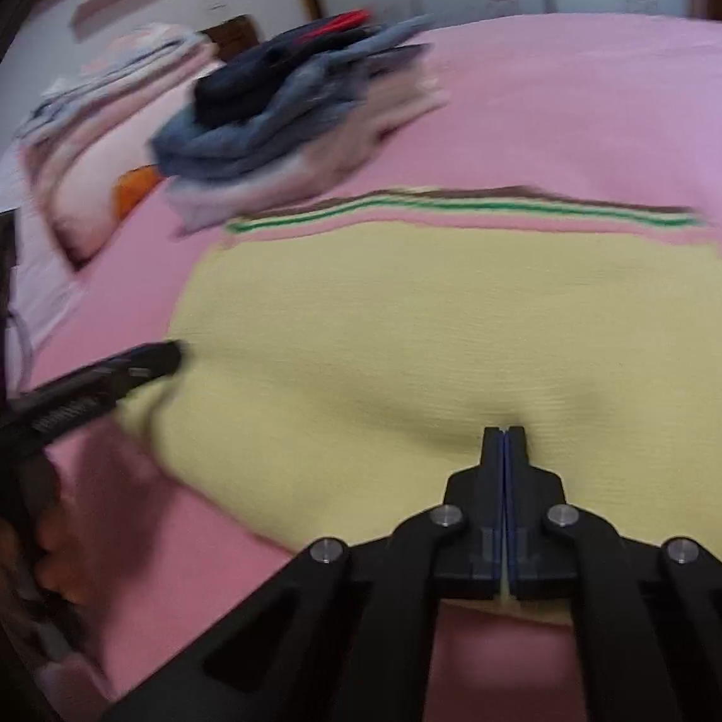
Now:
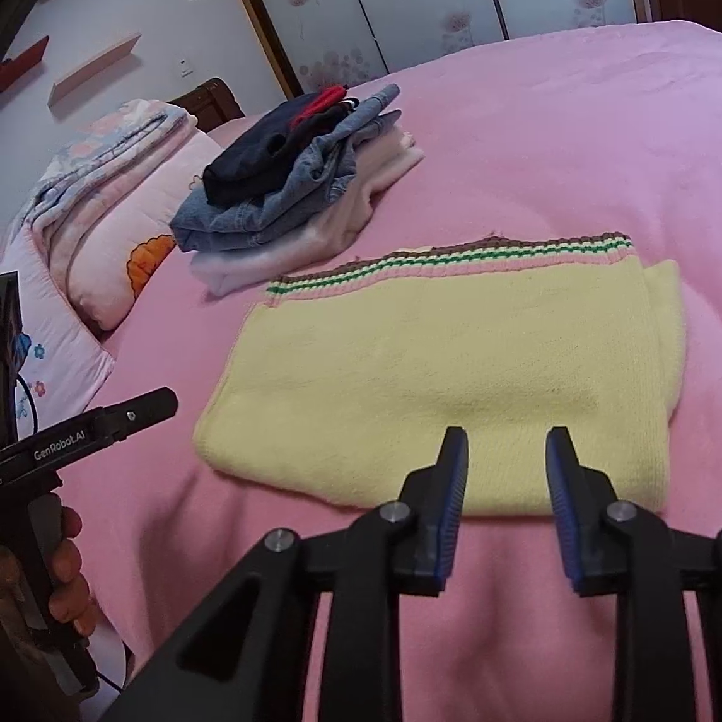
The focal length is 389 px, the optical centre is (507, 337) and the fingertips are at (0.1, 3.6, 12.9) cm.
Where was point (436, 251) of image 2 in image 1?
[442, 194]
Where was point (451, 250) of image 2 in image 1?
[462, 194]
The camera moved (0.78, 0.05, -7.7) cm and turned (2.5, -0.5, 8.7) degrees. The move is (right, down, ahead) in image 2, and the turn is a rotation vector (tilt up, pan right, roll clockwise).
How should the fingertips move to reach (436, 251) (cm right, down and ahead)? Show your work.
Same point in image 1: (442, 194)
Lens distortion: too large to triangulate
Depth ≈ 29.0 cm
Right of the camera ≈ -5.4 cm
Down from the camera ≈ -6.6 cm
From the fingertips = (right, down, depth) − fingertips = (-5.4, -6.6, 29.0) − (0.1, 3.6, 12.9) = (-5.5, -10.2, 16.1) cm
Between the fingers? no
